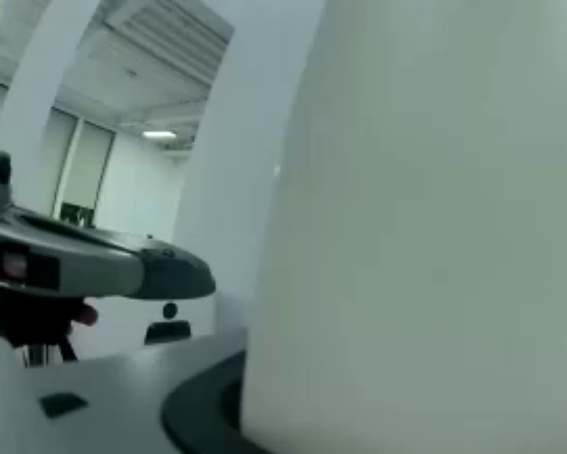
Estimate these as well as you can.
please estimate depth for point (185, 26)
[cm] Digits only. 220.0
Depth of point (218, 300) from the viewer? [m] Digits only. 1.563
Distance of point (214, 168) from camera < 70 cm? No
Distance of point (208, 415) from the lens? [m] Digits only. 0.068
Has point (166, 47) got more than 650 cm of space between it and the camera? No
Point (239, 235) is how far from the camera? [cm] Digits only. 150.6
